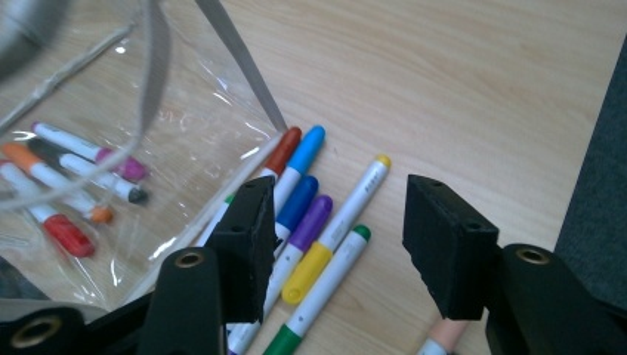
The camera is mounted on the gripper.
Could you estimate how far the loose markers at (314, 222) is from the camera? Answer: About 24.3 centimetres.
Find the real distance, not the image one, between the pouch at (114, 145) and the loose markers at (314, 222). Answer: About 20.8 centimetres.
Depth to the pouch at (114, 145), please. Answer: About 30.3 centimetres.
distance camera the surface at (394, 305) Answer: About 22.9 centimetres.
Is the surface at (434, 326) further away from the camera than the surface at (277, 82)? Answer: No.
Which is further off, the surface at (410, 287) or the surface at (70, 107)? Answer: The surface at (70, 107).
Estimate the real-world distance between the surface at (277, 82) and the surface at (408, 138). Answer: About 13.8 centimetres.
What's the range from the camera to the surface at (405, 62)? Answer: About 31.4 centimetres.
